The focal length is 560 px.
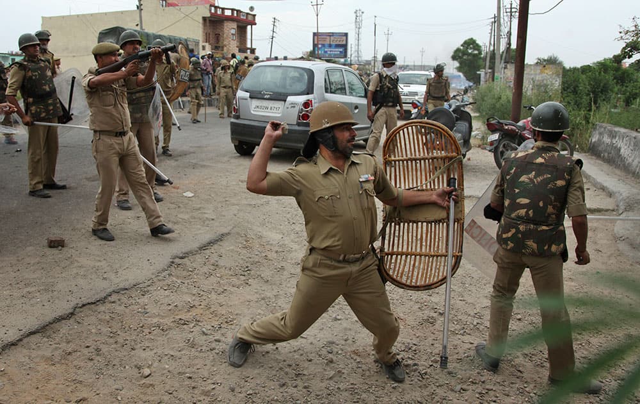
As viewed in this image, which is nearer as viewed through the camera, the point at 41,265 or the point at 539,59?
the point at 41,265

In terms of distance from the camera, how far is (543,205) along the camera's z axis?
3.11 m

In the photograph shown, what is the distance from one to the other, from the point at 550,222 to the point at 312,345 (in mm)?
1676

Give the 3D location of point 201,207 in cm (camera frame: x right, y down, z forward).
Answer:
(-136, 6, 645)

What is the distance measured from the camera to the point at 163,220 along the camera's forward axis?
5762 millimetres

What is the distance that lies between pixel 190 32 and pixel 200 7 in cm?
245

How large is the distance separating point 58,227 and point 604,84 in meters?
12.7

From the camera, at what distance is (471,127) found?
406 inches

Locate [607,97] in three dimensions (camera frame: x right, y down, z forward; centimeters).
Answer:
(669, -243, 1312)

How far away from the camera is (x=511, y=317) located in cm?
174

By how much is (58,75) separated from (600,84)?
1195cm

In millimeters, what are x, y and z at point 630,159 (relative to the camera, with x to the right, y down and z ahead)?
(4701, -634, 8531)

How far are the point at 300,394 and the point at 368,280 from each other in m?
0.76

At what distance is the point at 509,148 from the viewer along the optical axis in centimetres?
935

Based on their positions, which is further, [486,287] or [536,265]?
[486,287]

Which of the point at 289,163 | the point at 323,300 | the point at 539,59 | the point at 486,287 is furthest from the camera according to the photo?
the point at 539,59

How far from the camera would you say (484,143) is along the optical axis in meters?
13.3

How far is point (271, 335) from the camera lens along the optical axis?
127 inches

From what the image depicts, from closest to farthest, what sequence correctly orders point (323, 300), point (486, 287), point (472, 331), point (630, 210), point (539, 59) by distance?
point (323, 300)
point (472, 331)
point (486, 287)
point (630, 210)
point (539, 59)

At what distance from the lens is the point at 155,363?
334 centimetres

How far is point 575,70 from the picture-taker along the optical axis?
16.6m

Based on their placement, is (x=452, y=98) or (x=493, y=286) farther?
(x=452, y=98)

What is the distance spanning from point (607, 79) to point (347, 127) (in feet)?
41.4
